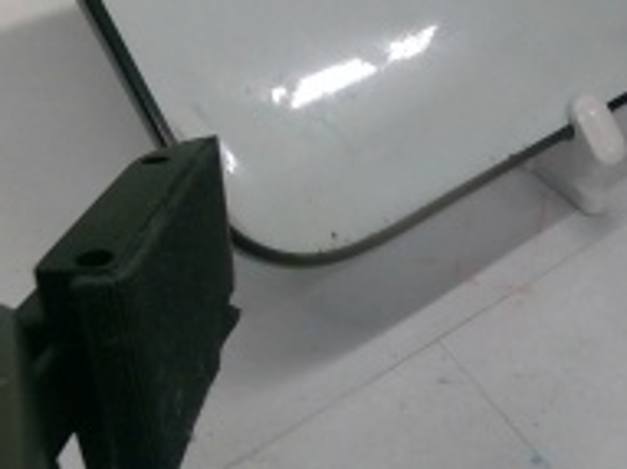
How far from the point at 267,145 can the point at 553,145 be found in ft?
0.279

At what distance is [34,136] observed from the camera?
0.859 ft

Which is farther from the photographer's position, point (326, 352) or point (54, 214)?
point (54, 214)

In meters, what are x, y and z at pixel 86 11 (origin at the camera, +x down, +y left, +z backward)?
(-0.049, 0.049, -0.168)

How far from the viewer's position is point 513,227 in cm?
22.0

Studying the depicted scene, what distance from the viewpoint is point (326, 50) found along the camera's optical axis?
18.3 cm

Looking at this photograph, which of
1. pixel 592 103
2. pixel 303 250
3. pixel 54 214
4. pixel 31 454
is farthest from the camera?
pixel 54 214

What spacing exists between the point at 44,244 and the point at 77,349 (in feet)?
0.507

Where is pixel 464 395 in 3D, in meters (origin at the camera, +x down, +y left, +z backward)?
(0.042, -0.040, -0.183)

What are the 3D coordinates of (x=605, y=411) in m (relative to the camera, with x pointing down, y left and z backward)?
(0.046, -0.076, -0.176)

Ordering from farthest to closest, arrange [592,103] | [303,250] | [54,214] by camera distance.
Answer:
[54,214] → [592,103] → [303,250]

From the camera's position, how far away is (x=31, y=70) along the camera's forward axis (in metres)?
0.288

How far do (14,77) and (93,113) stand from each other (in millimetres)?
40

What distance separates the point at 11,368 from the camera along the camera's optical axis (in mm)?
75

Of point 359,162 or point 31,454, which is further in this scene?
point 359,162

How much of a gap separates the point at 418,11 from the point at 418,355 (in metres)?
0.094

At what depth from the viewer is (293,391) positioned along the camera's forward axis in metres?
0.188

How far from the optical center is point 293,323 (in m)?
0.202

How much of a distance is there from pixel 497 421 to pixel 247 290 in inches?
3.17

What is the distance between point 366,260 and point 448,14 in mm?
75

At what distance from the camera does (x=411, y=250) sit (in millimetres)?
217

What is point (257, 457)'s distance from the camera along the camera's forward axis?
177 millimetres
